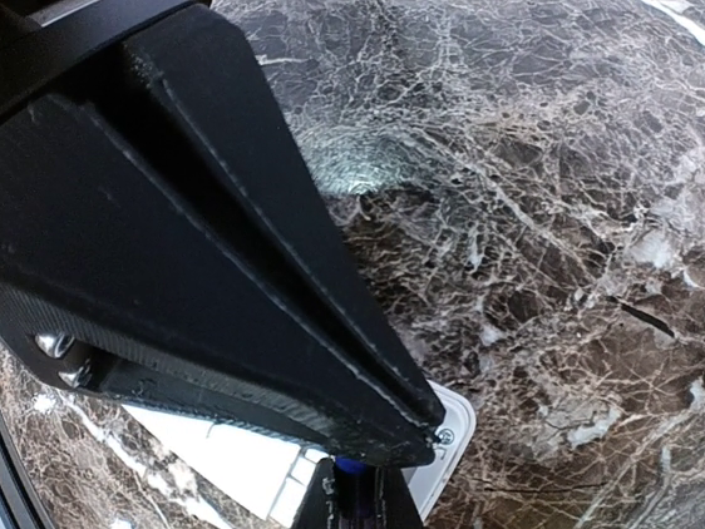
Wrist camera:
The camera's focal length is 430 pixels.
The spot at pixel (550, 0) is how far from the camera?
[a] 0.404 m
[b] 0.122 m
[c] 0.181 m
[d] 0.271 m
b
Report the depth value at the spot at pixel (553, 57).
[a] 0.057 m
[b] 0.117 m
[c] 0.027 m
b
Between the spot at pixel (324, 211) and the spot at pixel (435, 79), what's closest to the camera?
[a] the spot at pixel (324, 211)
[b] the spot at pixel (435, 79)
a
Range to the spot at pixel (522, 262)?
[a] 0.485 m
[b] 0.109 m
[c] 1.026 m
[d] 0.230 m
b
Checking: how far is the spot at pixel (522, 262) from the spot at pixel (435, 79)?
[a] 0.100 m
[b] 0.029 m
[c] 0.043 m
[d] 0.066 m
d
